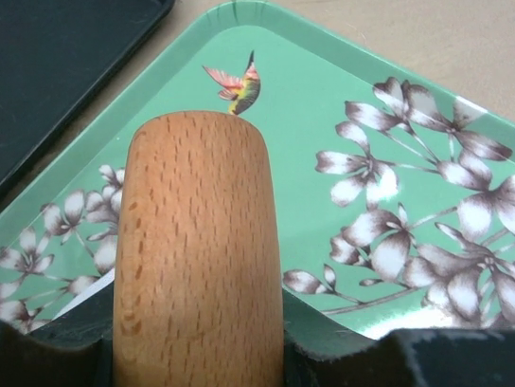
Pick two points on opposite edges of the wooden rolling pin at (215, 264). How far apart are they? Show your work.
True size ≈ 3.1 cm
Endpoints: (116, 264), (278, 264)
Size in the image = 278 - 116 = 162 px
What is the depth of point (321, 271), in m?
0.241
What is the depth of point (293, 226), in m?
0.254
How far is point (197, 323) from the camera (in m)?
0.069
